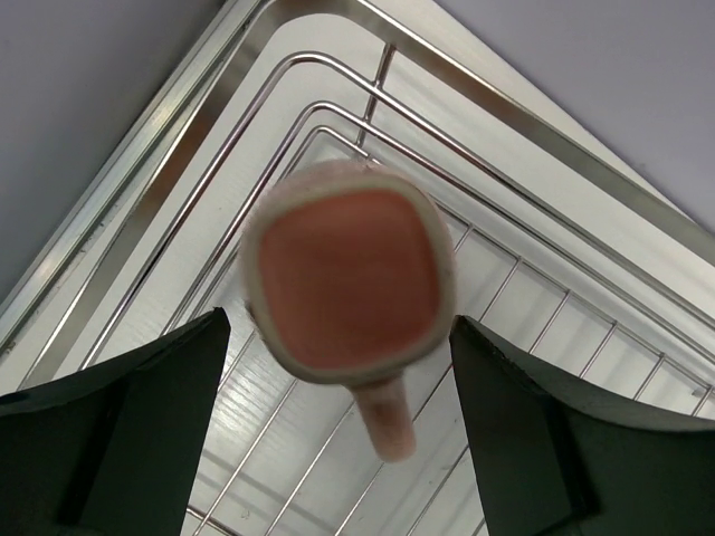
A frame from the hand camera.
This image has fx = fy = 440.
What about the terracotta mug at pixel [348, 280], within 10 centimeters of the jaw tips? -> Yes.
